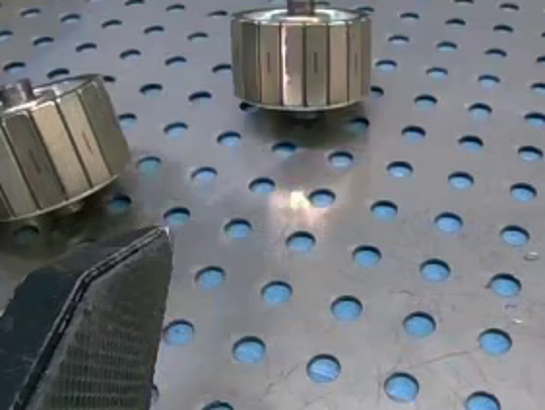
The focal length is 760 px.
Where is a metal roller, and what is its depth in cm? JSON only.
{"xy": [33, 152], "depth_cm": 15.9}
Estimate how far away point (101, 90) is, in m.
0.169
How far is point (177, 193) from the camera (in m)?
0.182
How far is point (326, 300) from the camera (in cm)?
15.6
